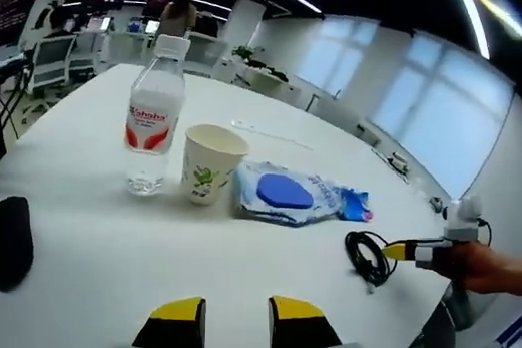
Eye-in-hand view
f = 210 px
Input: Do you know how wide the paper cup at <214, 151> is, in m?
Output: 0.059 meters
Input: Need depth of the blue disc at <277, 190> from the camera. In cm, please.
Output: 33.0 centimeters
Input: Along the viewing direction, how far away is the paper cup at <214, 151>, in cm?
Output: 20.6 centimeters
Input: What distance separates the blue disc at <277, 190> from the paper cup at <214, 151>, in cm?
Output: 15.2 centimeters
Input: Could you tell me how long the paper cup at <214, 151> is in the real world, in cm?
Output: 9.7 centimeters
